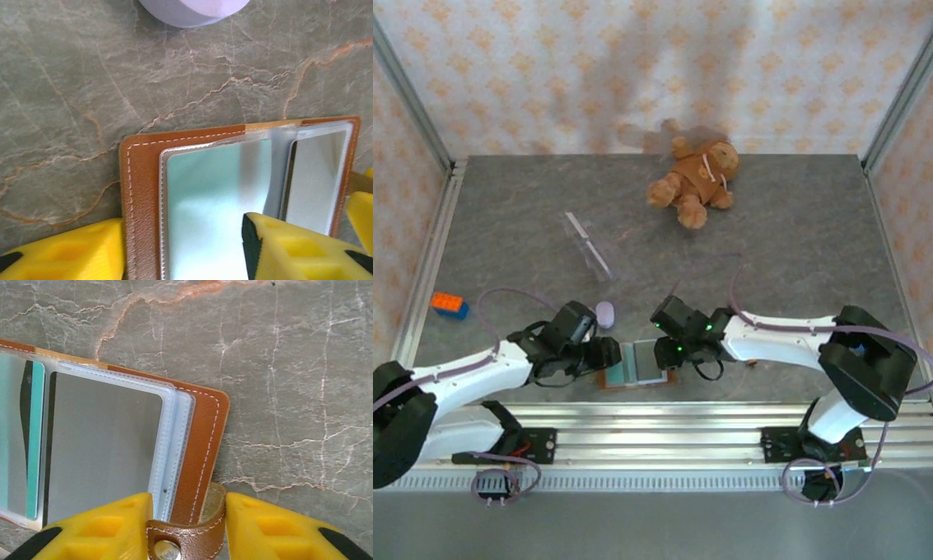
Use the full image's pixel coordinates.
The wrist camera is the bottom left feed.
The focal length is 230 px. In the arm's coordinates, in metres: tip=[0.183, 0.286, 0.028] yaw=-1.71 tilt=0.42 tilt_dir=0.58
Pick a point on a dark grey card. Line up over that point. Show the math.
Dark grey card: at (99, 449)
Going straight down, the gripper lands at: (189, 503)
Gap right in the image ~ -0.042 m
Gap up in the image ~ 0.019 m
Image right, in the arm's axes = (cos(yaw), sin(yaw)) = (cos(-1.71), sin(-1.71)) = (-0.139, -0.990)
Image up, in the arm's axes = (-sin(yaw), cos(yaw)) = (0.990, -0.139)
Move = gap right * image right + gap up * image up = -0.042 * (-0.139, -0.990) + 0.019 * (0.990, -0.139) = (0.025, 0.039) m
Target = tip + move = (0.183, 0.286) + (0.025, 0.039) = (0.208, 0.325) m
Length of the move = sqrt(0.025**2 + 0.039**2) = 0.046 m
Lined up already (within 0.02 m)? 0.046 >= 0.02, so no
